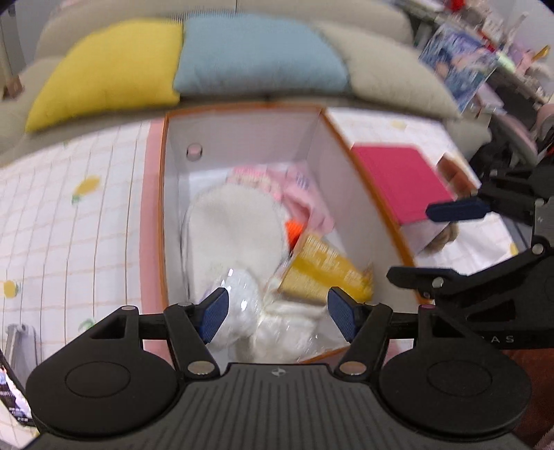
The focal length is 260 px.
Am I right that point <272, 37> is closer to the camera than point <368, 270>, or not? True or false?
false
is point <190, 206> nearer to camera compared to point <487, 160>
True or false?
true
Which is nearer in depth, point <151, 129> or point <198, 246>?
point <198, 246>
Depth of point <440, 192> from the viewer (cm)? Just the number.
27.3
